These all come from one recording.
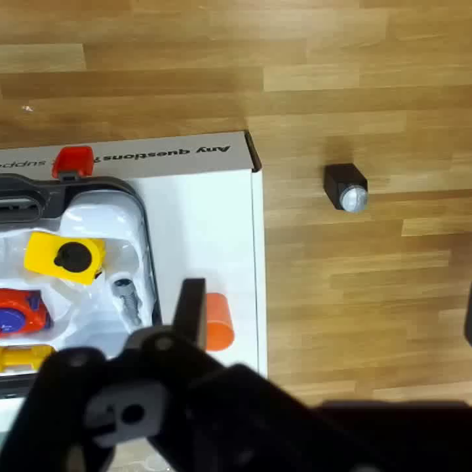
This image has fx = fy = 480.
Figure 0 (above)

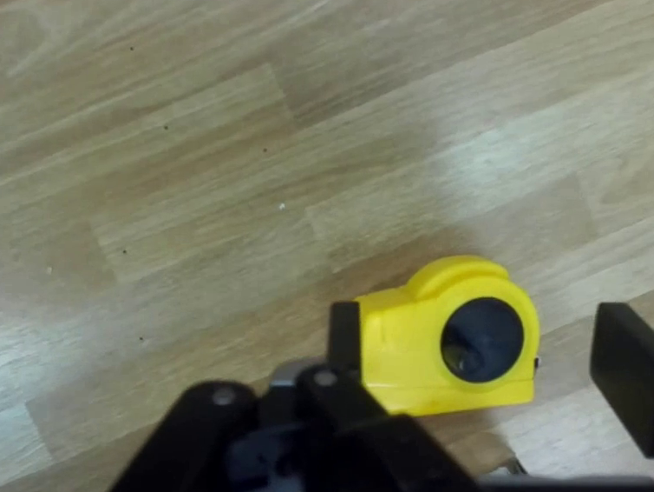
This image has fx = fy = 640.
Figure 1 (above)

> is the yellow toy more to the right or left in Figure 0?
left
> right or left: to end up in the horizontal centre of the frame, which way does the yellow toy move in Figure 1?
left
